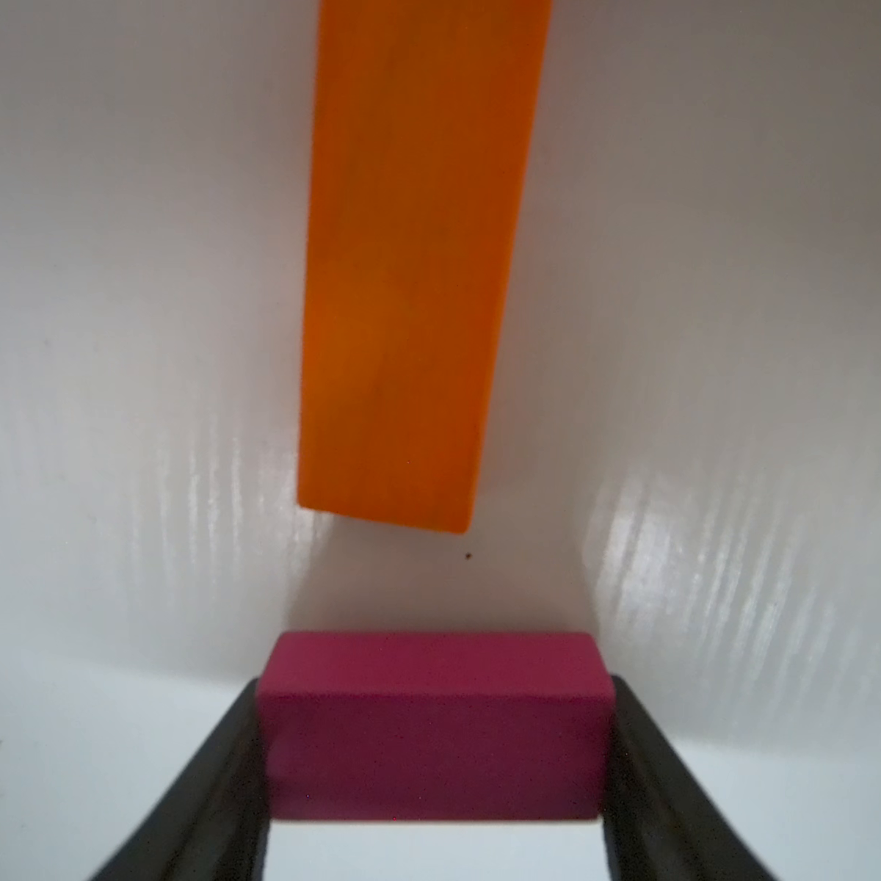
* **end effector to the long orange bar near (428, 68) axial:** 1.8cm
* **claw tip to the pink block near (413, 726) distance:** 1.2cm
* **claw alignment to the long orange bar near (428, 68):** left by 0.0cm, up by 9.9cm
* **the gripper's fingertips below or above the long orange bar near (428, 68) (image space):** below
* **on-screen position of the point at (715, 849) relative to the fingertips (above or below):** below
